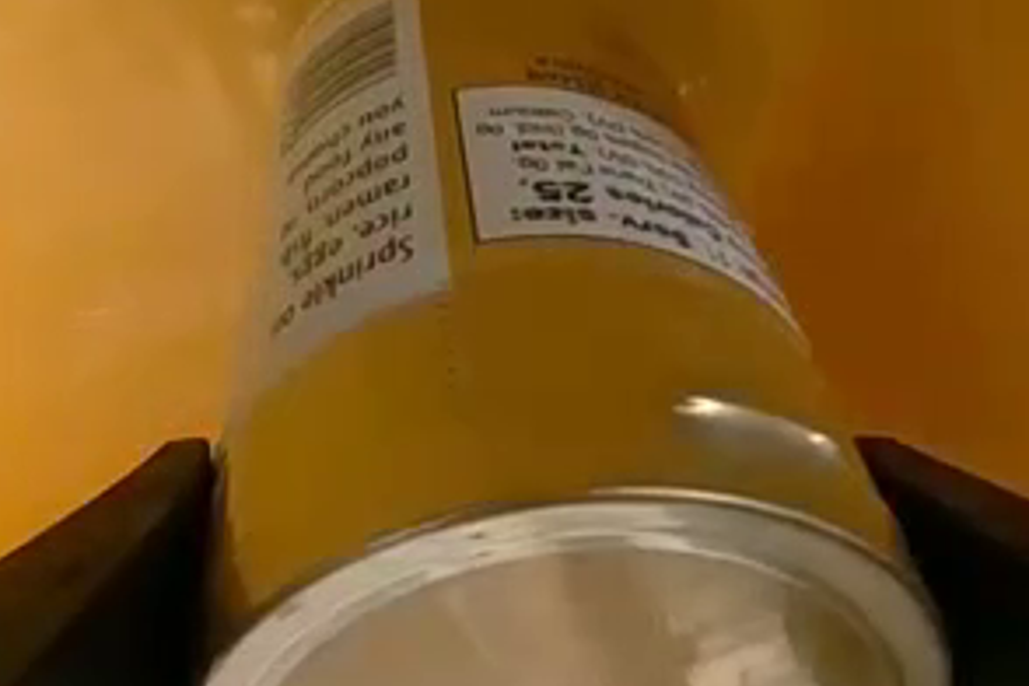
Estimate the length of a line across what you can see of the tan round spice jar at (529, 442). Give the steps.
True size ≈ 4.9 cm
Endpoints: (222, 442), (845, 442)
Apparent size = 845 - 222 = 623 px
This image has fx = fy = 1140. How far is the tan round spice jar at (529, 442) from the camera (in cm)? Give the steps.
Distance from the camera = focal length * true size / apparent size = 1140 * 4.9 / 623 = 9.0 cm
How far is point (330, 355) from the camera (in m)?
0.091
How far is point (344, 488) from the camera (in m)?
0.080
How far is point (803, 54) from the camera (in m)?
0.175
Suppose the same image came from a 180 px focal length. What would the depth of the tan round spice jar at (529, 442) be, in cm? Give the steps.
Distance from the camera = focal length * true size / apparent size = 180 * 4.9 / 623 = 1.4 cm
